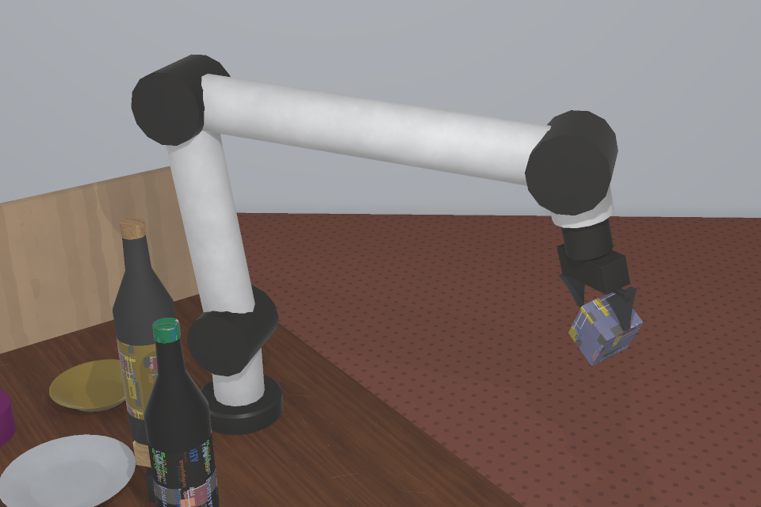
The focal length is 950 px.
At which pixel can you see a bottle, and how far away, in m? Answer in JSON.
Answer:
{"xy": [178, 428], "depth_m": 1.097}

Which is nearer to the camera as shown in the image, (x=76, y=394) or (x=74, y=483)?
(x=74, y=483)

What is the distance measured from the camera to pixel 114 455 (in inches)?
52.68

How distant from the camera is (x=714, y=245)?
3591mm

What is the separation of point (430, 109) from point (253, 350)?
439mm

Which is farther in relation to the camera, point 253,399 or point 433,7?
point 433,7

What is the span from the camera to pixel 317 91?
1205mm

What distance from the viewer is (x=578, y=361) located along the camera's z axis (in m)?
2.832

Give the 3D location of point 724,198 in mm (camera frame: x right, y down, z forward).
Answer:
(1374, -220, 3806)

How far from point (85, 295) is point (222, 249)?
596 mm

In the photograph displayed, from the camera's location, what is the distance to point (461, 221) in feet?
12.625

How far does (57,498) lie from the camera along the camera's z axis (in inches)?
49.84

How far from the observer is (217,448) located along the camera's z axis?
136.9 cm

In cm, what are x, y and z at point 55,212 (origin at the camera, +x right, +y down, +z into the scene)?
(-58.2, -7.3, 170.8)

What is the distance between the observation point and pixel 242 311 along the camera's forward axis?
4.437 ft

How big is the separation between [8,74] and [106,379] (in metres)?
2.652

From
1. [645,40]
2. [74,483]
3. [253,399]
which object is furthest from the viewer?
[645,40]

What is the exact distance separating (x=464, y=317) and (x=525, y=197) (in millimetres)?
932
